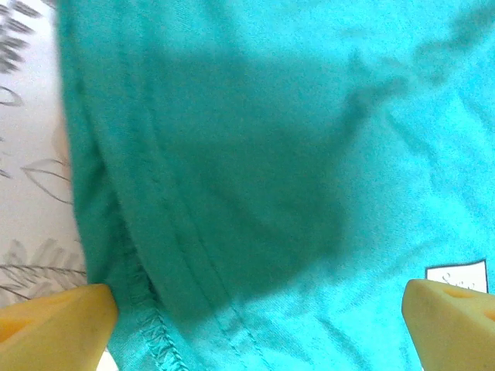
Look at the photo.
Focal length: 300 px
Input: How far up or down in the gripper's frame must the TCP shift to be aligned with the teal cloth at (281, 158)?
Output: Shift 0.035 m up.
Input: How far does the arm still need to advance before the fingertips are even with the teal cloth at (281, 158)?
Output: Around 0.030 m forward.
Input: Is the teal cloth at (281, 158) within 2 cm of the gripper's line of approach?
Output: no
